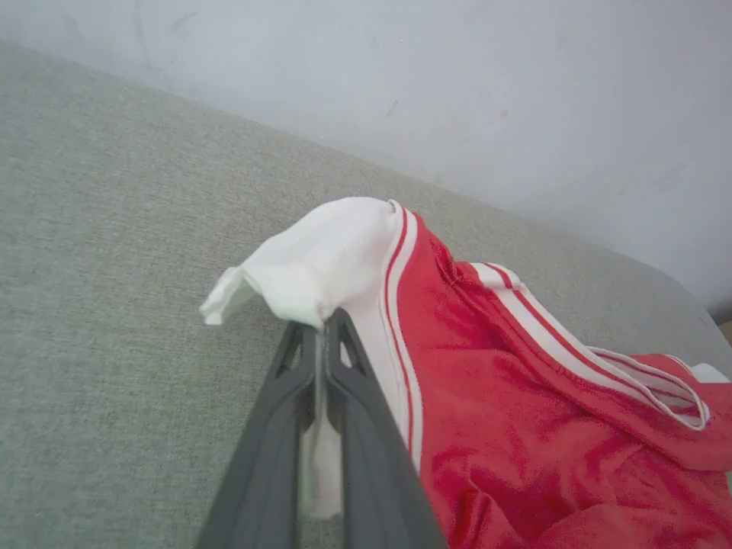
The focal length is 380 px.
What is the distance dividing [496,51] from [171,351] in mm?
402

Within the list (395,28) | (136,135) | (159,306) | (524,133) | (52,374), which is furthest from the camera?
(524,133)

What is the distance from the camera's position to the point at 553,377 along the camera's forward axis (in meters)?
0.220

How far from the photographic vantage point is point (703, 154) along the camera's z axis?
525 millimetres

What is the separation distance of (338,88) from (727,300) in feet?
3.464

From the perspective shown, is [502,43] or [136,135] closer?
[136,135]

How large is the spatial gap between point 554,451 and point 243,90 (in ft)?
1.342

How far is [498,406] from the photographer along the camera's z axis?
0.667 feet

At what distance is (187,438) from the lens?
139 millimetres

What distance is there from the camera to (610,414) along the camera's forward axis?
0.739 ft

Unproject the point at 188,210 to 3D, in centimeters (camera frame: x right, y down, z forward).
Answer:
(-9.8, -3.5, 20.0)

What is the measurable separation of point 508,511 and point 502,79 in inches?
15.66

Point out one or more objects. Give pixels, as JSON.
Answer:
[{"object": "white cloth", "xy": [320, 268]}]

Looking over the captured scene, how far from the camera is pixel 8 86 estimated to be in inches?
7.83

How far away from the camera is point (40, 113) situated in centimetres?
19.7

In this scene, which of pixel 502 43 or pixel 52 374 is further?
pixel 502 43

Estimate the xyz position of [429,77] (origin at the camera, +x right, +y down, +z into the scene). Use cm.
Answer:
(6.6, -20.8, 39.6)

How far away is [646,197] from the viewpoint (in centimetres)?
59.0
